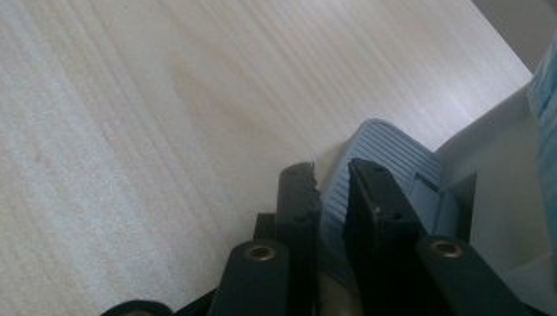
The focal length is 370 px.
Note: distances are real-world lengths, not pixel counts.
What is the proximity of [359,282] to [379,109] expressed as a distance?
0.362ft

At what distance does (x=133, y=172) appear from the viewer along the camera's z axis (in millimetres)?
102

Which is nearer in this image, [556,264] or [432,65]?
[556,264]

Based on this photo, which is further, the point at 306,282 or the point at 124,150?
the point at 124,150

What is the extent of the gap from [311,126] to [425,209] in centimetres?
5.3

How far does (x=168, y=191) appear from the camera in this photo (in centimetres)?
10.4

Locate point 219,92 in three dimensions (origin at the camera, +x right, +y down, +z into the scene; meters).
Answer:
(-0.020, -0.023, 0.131)

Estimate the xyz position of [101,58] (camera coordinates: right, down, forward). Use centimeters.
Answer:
(-5.3, -3.0, 11.4)

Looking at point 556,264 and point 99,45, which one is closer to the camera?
point 556,264

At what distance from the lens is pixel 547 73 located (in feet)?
0.26

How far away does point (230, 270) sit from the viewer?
0.200ft

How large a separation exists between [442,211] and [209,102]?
86mm

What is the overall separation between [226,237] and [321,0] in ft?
0.48

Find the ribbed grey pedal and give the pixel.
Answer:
[382, 155]

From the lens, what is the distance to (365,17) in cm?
21.6

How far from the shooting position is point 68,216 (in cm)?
8.9

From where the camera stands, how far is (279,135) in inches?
5.32

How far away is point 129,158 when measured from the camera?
10.3cm
